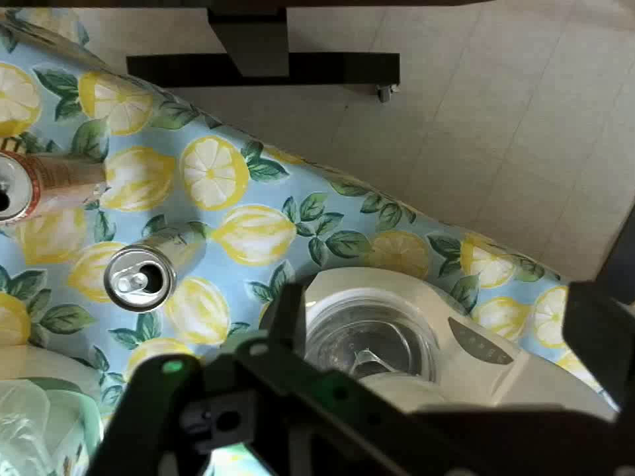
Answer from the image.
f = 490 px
### How far does pixel (402, 115) lie from the point of view of this shot in feet? No need to be exact. Answer in a sentence.
Pixel (402, 115) sits about 4ft away.

### From this vantage point, how far off is pixel (625, 182) in feet? No need to be exact. Tell me briefly.
Looks like 4ft.

### Of the orange-brown can at (0, 186) and pixel (440, 84), which one is farther from the camera? Tell me briefly.
Pixel (440, 84), I'd say.

### Which one is closer to the lens, the silver can at (142, 277) or pixel (353, 252), in this image? Answer in a sentence.
I'd say the silver can at (142, 277).

### What is the distance between the camera and pixel (618, 110) in feet? No need to be exact. Tell me briefly.
Estimated at 4ft.

### If you stretched a string from pixel (402, 115) straight to the silver can at (142, 277), how long would it be in feet? No need to be exact. Tell me briefly.
Somewhere around 3ft.

### At what distance from the camera does pixel (390, 162) appear in feet? No need to be exact. Tell me briefly.
4ft, roughly.

